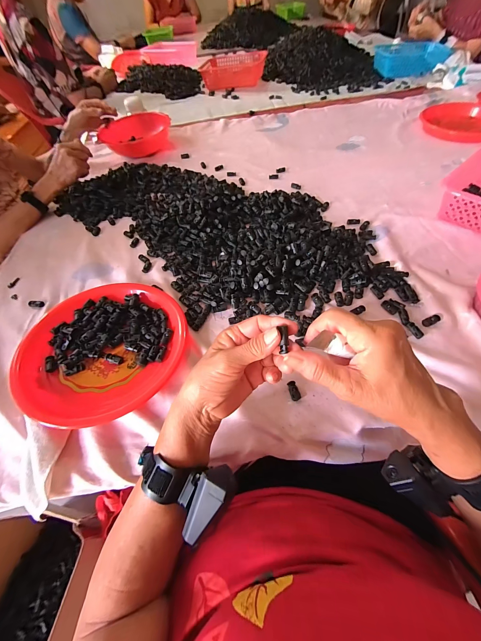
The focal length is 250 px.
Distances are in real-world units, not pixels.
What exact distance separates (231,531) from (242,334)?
8.39 inches

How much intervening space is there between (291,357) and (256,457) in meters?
0.183

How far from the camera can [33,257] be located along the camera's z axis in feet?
1.865

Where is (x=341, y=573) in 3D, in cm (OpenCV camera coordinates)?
(8.8, 22.0, 21.8)

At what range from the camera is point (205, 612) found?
21.5 centimetres

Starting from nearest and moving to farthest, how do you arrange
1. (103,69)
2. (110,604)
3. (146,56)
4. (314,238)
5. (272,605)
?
(272,605) → (110,604) → (314,238) → (103,69) → (146,56)

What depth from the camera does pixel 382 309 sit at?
428 millimetres

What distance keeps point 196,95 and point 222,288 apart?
1105 mm

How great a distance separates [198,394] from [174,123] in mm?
1086

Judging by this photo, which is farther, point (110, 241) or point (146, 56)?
point (146, 56)

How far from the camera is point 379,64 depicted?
1.061 metres

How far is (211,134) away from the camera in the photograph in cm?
87.1

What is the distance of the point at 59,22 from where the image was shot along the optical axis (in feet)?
4.648

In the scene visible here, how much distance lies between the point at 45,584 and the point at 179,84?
173.2 cm

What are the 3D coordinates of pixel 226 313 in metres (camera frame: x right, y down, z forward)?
(-0.026, -0.012, 0.458)

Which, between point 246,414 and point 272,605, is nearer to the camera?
point 272,605

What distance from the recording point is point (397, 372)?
20.3 cm

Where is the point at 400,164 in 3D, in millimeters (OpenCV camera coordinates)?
(435, -424, 681)

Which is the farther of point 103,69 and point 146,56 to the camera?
point 146,56

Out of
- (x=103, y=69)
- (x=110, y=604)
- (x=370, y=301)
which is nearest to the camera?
(x=110, y=604)

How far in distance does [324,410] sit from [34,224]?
0.802 meters

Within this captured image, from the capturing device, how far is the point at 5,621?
0.538m

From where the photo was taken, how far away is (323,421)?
13.42 inches
